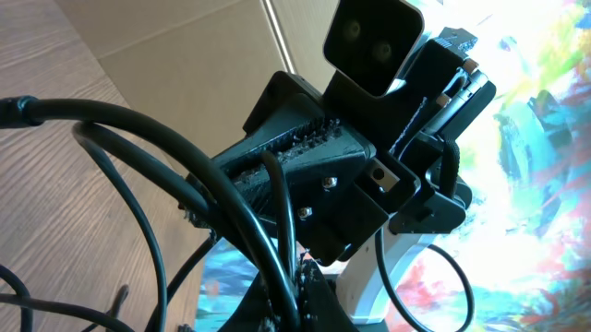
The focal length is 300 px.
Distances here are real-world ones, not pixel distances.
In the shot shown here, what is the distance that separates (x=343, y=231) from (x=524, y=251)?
1.65 m

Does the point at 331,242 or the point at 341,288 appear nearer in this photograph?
the point at 331,242

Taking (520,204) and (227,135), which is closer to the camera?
(227,135)

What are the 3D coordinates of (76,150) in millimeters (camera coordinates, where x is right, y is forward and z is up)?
(-418, 564, 30)

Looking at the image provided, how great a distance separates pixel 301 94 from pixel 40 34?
27.30 inches

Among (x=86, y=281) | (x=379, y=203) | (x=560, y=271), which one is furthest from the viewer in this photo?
(x=560, y=271)

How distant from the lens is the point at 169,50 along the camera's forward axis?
0.74 metres

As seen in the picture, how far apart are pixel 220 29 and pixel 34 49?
0.37m

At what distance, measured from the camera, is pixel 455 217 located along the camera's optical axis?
0.25 metres

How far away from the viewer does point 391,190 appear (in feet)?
0.50

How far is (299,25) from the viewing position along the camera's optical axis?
2.441 ft

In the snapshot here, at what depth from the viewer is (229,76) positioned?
2.592 feet

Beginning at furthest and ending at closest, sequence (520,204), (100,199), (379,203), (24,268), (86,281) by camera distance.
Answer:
1. (520,204)
2. (100,199)
3. (86,281)
4. (24,268)
5. (379,203)

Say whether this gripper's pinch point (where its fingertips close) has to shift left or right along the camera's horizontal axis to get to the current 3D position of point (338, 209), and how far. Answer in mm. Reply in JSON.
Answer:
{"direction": "right", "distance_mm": 23}

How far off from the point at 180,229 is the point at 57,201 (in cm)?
36.6

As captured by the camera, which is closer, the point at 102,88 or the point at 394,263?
the point at 394,263

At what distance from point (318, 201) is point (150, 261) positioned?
636 millimetres

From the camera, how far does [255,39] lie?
74.9 cm

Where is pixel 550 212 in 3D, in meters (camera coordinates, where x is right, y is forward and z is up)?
(1.081, 1.262, -0.196)

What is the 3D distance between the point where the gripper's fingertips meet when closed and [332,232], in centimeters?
6.8

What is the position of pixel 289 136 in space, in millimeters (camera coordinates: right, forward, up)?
(-3, 134, 14)

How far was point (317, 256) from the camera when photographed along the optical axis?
165mm

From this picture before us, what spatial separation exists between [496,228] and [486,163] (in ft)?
1.26

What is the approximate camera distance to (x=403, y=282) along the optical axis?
4.708 ft

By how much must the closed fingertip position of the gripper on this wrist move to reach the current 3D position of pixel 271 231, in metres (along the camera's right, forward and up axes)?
(-0.011, 0.042, 0.004)

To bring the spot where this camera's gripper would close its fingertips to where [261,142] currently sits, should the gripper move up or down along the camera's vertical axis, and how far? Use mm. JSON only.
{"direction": "up", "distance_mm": 44}

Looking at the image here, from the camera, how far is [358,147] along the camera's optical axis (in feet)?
0.46
